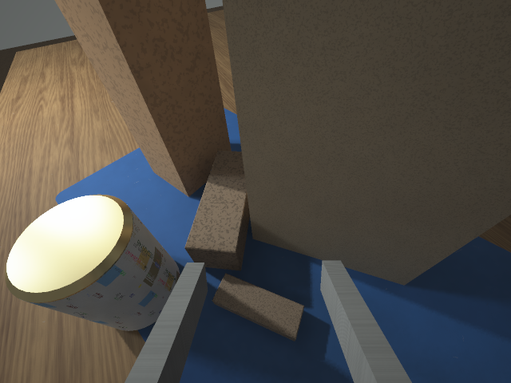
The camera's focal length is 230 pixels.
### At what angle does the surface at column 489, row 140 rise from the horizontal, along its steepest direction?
About 90°.

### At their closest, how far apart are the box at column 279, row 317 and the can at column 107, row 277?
About 3.7 centimeters.

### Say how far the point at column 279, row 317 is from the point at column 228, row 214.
About 10.2 centimeters.

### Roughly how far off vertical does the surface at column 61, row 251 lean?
About 90°.

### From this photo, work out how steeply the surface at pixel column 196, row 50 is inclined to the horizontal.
About 90°.

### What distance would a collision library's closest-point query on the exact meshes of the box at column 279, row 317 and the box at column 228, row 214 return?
About 0.8 centimeters.

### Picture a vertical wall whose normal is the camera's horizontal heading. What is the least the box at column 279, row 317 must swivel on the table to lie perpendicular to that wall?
About 64°.

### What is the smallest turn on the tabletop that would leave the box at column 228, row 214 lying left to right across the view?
About 83°.

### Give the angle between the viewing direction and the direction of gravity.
About 39°.

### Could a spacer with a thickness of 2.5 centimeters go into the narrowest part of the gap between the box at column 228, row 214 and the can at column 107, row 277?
No.

